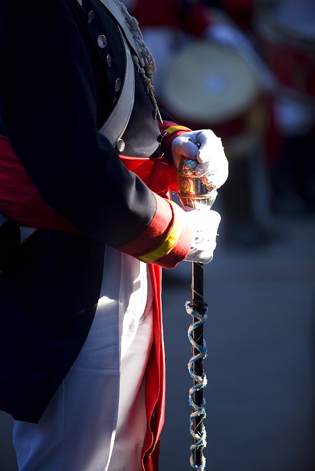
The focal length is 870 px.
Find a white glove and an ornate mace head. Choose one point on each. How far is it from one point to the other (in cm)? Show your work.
White glove: at (203, 155), depth: about 149.1 cm
Ornate mace head: at (194, 187), depth: about 153.5 cm
Difference in the image plane: about 5.4 cm
Depth difference = 153.5 - 149.1 = 4.4 cm
Total distance = sqrt(difference in the image plane^2 + depth difference^2) = sqrt(5.4^2 + 4.4^2) = 7.0 cm
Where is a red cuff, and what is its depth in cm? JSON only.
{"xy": [163, 236], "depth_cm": 138.2}
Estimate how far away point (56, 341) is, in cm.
141.9
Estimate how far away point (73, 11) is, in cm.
134.7
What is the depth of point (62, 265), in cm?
141.9
